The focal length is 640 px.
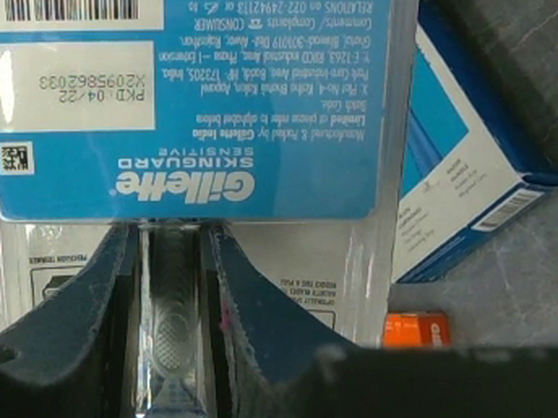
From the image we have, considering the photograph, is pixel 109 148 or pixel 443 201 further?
pixel 443 201

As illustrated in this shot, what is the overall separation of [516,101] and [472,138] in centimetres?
4.1

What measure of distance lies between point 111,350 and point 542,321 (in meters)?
0.339

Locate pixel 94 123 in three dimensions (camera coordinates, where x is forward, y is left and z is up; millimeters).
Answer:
(119, 36, 16)

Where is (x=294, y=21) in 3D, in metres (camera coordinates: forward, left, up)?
(0.117, -0.003, 0.035)

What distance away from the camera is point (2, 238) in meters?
0.134

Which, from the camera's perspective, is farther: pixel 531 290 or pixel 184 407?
pixel 531 290

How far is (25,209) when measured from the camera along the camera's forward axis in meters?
0.124

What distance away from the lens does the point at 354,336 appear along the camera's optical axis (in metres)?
0.159

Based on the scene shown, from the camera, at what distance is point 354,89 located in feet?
0.405

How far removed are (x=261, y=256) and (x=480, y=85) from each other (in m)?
0.273

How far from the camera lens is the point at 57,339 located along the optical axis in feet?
0.255

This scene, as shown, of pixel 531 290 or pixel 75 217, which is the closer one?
pixel 75 217

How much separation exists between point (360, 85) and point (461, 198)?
0.858 feet

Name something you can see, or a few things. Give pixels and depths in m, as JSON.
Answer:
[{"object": "pack", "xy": [175, 26], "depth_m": 0.114}]

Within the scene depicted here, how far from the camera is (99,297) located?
0.093 m

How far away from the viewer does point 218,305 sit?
9.5 cm

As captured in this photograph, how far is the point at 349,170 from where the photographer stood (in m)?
0.130
